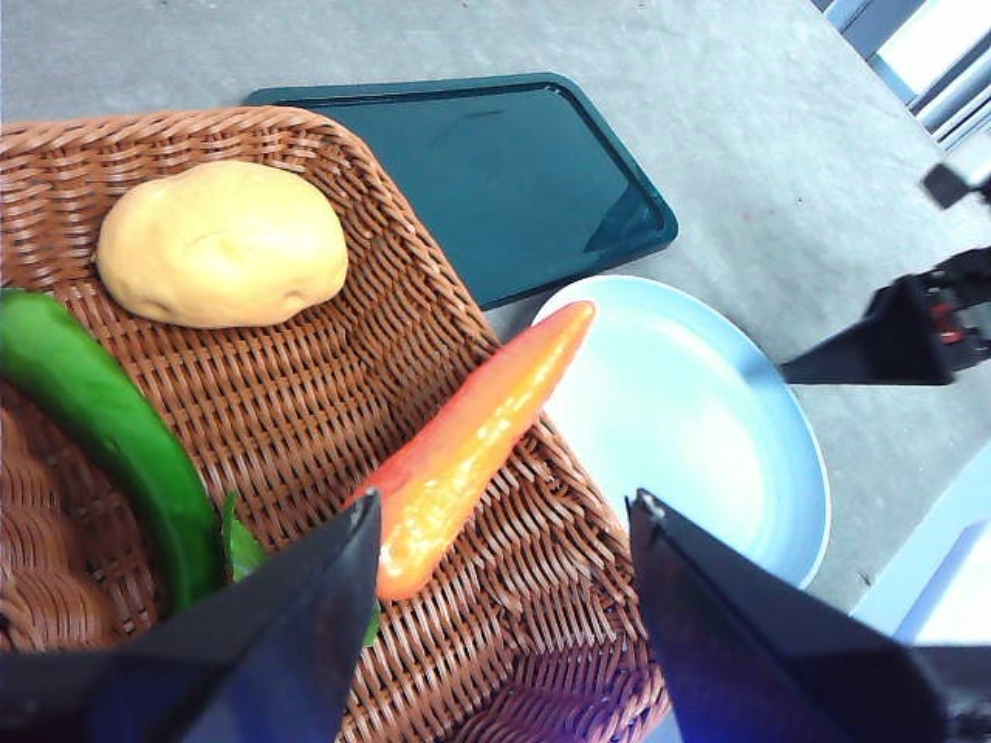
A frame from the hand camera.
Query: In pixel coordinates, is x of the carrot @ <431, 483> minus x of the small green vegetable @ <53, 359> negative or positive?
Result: positive
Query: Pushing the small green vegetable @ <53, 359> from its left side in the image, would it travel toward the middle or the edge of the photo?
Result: the middle
